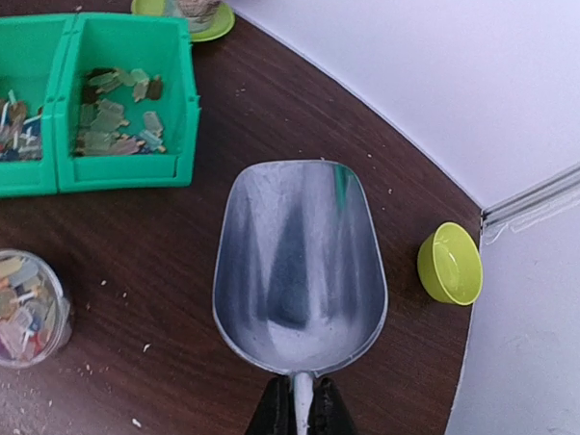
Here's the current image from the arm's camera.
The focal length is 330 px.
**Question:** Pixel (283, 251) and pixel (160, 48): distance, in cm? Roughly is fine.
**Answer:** 30

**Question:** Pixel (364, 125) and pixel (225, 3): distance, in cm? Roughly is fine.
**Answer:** 29

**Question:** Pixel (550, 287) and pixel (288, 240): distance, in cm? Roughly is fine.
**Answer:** 50

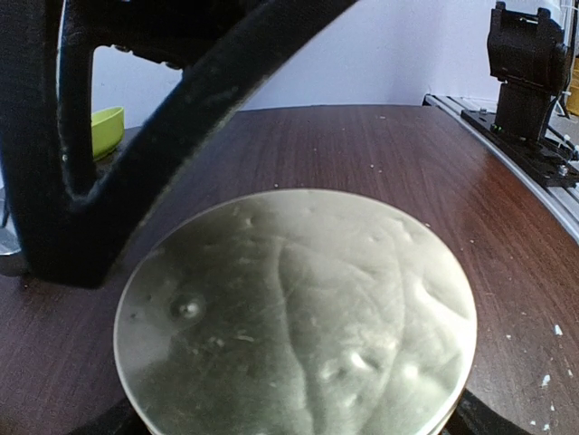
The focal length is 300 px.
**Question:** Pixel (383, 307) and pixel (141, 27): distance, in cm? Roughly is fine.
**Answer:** 11

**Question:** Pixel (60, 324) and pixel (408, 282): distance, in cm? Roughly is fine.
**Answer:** 19

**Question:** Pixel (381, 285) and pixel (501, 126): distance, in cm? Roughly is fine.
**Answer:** 33

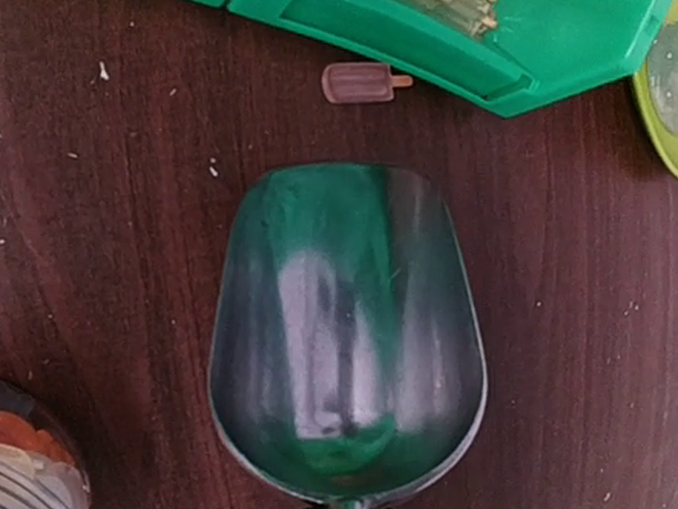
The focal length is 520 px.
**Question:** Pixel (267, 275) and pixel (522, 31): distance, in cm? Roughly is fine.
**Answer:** 15

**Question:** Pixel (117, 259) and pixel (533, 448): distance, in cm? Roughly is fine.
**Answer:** 22

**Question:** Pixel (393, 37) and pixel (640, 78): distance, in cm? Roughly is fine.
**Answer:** 19

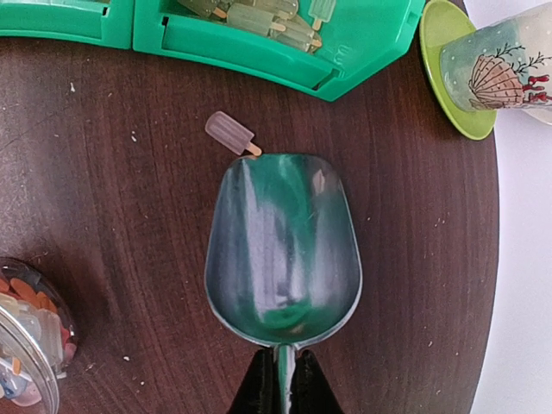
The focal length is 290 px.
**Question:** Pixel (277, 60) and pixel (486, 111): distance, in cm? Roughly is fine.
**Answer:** 26

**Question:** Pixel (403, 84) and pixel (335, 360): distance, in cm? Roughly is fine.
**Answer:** 23

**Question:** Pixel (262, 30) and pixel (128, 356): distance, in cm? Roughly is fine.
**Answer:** 21

